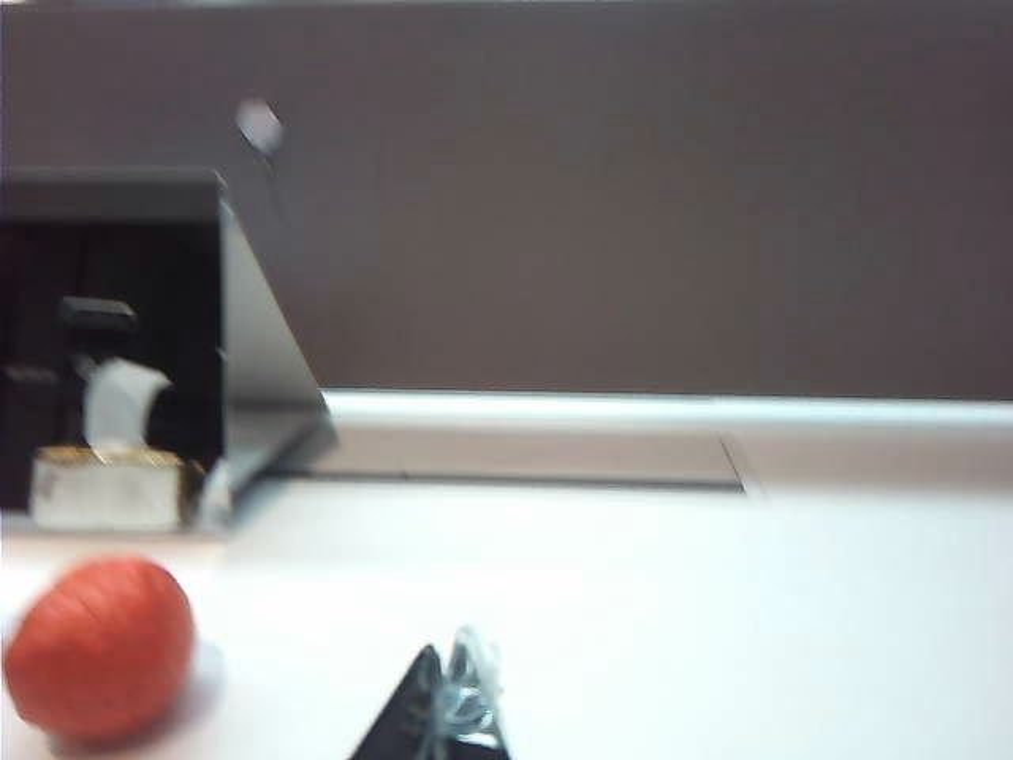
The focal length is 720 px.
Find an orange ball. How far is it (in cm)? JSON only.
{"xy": [97, 657], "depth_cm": 28.3}
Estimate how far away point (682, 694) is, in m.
0.336
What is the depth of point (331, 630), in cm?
37.7
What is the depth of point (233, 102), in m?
0.561
